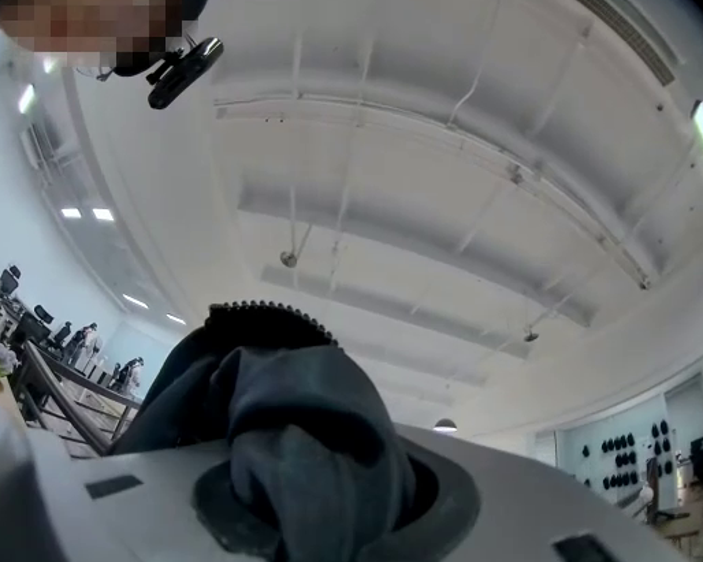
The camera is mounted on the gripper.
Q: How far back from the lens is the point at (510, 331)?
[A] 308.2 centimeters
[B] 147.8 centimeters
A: [A]
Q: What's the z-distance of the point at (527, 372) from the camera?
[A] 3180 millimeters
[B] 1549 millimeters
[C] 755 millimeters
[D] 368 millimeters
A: [A]
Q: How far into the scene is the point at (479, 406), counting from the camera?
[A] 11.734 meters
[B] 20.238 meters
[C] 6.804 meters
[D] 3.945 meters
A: [D]
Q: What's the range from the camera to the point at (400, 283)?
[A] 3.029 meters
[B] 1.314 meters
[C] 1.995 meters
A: [A]
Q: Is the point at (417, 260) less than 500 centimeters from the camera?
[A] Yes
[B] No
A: [A]
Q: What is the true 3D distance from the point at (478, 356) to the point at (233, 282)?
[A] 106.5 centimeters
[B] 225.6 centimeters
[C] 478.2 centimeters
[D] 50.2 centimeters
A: [C]
